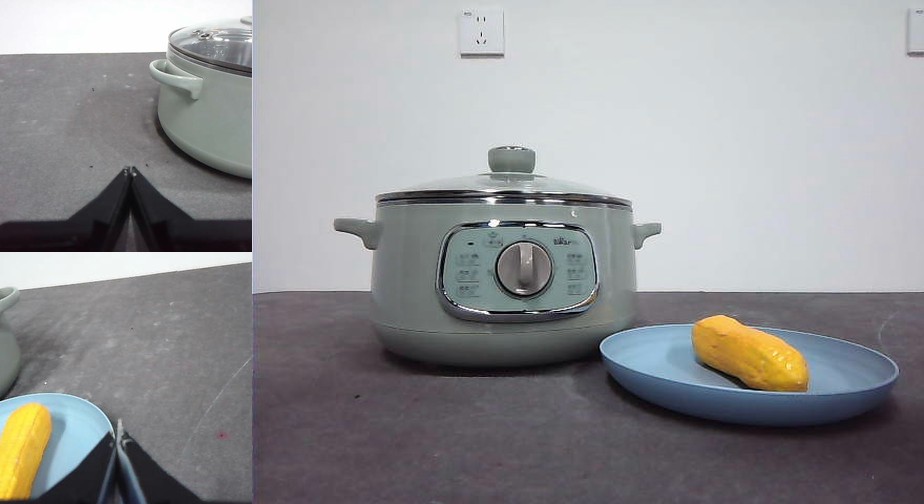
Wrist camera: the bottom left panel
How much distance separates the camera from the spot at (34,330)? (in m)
0.588 m
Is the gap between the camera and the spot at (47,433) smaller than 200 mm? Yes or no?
no
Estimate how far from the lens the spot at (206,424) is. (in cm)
30.7 cm
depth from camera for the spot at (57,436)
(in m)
0.325 m
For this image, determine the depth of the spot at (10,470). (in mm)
247 mm
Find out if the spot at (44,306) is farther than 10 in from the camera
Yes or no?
yes
